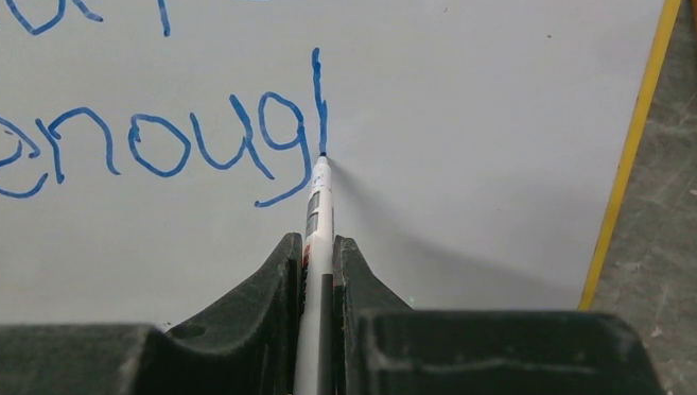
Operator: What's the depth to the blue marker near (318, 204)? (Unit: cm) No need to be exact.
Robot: 17
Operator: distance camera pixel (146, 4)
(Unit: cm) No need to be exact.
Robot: 17
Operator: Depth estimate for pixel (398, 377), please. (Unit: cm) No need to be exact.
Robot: 3
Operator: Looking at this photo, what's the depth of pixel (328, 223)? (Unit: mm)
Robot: 156
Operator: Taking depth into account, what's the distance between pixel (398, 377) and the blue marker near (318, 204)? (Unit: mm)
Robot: 136
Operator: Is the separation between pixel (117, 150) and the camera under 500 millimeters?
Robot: Yes
